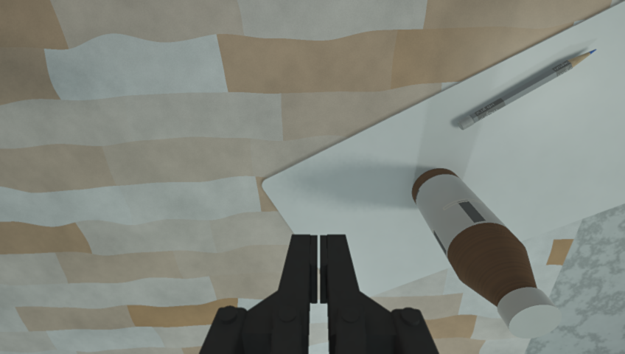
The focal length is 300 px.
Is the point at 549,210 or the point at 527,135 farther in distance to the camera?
the point at 549,210

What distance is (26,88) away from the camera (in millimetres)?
280

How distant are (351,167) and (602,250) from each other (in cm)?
178.5

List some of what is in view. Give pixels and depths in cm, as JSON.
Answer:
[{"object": "bottle", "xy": [484, 253], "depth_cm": 20.9}, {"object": "pencil", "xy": [522, 91], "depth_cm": 26.9}]

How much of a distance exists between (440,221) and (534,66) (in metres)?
0.16

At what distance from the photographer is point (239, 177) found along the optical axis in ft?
1.06

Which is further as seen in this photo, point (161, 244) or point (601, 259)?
point (601, 259)

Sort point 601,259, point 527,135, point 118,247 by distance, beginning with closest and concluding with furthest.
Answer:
point 527,135 < point 118,247 < point 601,259

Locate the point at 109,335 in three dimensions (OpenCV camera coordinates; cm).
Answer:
(-29.6, 23.2, 43.9)

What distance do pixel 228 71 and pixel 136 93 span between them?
9.1 cm

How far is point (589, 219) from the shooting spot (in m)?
1.35

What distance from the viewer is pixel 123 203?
13.25 inches

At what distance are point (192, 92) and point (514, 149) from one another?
321 millimetres

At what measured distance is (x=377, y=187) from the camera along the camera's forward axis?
0.32 m

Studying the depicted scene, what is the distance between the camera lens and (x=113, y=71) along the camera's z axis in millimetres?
273

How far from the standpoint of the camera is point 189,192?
0.33 meters

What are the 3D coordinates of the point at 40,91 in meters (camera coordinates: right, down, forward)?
(-0.255, -0.080, 0.282)

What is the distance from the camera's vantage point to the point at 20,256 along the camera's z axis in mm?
371
